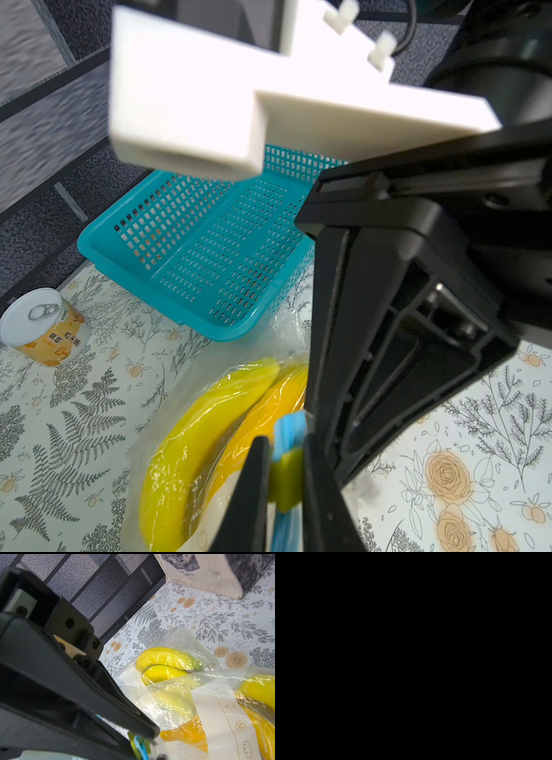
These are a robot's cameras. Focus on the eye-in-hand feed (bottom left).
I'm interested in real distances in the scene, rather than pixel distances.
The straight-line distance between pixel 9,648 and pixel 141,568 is 0.701 m.
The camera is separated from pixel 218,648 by 0.369 m.
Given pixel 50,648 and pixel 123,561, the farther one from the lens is pixel 123,561.
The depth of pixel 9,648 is 0.080 m.
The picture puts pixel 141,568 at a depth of 0.696 m.
